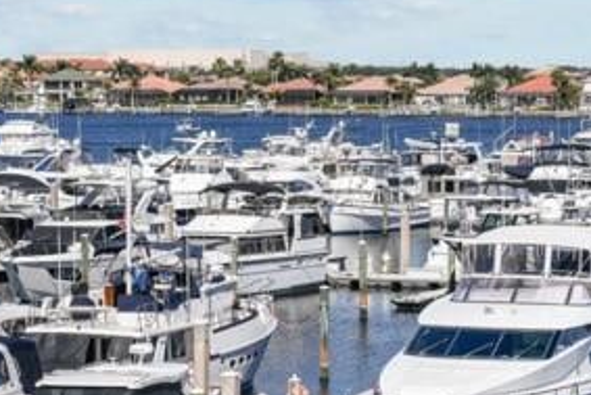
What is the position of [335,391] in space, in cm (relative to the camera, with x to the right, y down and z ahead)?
(100, 492, 4286)

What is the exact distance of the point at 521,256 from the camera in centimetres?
3736

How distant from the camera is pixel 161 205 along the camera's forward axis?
74105mm

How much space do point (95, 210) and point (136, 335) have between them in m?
31.5

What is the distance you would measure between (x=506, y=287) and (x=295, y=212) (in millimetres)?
27351

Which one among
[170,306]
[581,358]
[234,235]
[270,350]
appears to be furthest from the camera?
[234,235]

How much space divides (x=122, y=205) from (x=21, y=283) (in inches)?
542

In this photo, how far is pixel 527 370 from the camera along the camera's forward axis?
104 feet

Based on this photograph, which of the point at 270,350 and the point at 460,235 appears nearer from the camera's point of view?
the point at 270,350

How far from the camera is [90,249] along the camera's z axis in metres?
55.1

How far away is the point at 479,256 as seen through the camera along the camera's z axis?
3762cm

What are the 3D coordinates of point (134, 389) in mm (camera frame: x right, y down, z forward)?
(-2968, 3561, 31630)

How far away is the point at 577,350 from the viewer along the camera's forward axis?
32.7 meters

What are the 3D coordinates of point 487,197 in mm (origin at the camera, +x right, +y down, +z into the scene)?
(8595, -2, 75364)

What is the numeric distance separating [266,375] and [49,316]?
920 centimetres

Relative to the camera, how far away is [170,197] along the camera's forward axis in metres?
75.7

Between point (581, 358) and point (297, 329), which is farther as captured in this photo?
point (297, 329)

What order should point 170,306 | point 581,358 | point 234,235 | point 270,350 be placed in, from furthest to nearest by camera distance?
point 234,235 → point 270,350 → point 170,306 → point 581,358

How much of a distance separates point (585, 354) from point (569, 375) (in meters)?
0.79

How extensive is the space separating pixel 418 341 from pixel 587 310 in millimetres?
3574

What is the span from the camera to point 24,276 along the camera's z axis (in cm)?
5526

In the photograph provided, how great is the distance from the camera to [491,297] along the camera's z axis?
117ft

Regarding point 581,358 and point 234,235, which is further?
point 234,235
